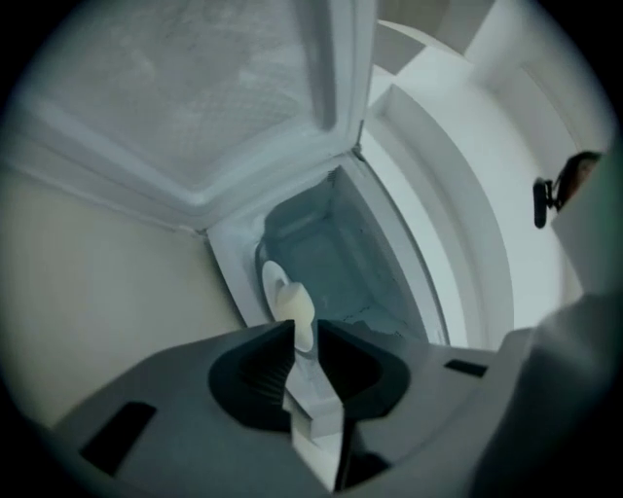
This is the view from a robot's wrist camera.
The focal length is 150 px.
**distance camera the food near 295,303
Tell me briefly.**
Roughly 19.0 centimeters.

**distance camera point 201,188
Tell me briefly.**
Roughly 11.7 centimeters.

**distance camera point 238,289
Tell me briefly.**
Roughly 17.2 centimeters.

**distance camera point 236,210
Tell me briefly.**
Roughly 16.4 centimeters.

